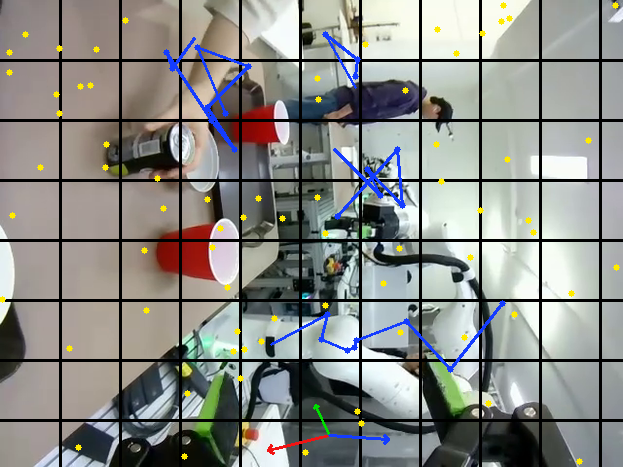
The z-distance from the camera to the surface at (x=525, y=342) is 2.98 metres.
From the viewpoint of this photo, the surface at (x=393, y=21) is 3.40 metres away.
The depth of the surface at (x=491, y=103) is 3.61 metres.
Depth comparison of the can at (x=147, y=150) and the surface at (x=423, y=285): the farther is the surface at (x=423, y=285).
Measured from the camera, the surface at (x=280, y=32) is 1.11 metres away.
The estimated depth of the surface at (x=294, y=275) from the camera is 2.50 metres.
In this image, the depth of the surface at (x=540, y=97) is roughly 2.55 metres.
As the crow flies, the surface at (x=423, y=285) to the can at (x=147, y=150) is 4.04 metres.
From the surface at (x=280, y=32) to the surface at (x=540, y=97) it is 2.69 metres.
